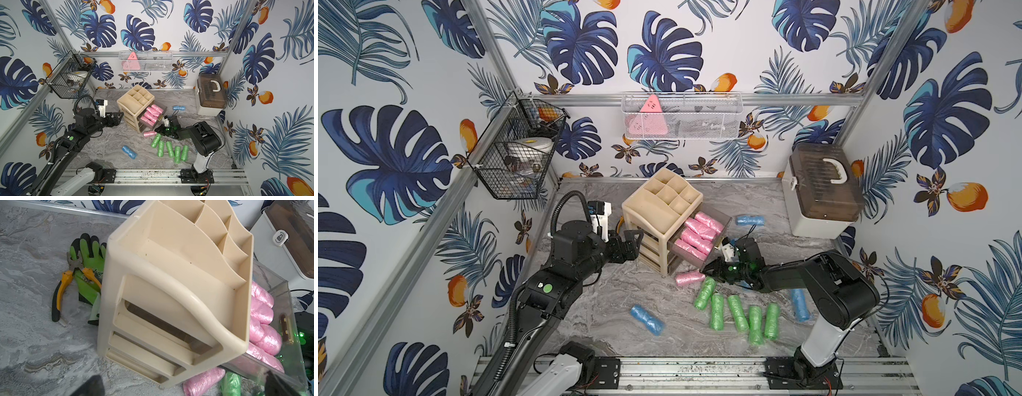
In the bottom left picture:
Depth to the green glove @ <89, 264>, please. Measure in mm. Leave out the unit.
447
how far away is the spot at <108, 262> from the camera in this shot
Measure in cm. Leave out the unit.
14.9
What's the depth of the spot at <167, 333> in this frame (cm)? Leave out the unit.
24.2
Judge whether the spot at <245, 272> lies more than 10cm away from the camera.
Yes
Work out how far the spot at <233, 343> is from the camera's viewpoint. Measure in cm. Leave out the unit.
16.3
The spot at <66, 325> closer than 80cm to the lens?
Yes
